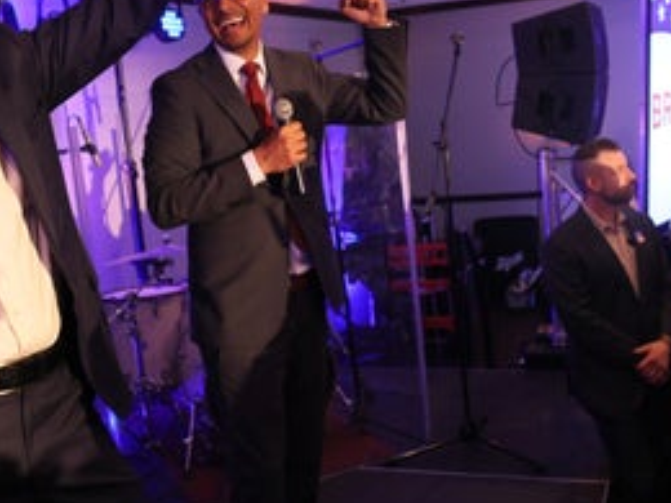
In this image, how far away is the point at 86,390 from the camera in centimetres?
175

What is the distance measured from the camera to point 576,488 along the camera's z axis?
3717 millimetres

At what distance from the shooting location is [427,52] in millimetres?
10100

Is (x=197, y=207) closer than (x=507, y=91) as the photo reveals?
Yes

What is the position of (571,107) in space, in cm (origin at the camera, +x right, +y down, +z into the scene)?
(131, -79, 488)

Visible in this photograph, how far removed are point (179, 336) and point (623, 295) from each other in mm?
3309

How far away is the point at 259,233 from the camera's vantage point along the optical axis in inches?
94.8

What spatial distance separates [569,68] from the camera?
192 inches

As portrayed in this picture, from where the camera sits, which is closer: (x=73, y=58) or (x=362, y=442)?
(x=73, y=58)

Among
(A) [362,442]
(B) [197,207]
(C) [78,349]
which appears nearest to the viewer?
(C) [78,349]

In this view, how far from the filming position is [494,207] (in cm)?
972

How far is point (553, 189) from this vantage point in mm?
5429

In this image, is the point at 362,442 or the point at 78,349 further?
the point at 362,442

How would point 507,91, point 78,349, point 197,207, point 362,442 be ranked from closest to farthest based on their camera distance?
point 78,349, point 197,207, point 362,442, point 507,91

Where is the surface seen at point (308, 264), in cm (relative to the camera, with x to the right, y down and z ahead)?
(-8, 4, 253)

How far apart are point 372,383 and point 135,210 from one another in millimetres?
2075

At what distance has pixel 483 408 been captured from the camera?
16.8 ft

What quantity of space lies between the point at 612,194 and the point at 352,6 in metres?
1.47

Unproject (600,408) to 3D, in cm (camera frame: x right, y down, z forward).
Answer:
(100, 60, 329)

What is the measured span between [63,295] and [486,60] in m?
8.56

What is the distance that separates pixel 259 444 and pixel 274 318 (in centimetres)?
35

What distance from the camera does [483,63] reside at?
974 cm

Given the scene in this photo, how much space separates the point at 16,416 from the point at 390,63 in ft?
5.09
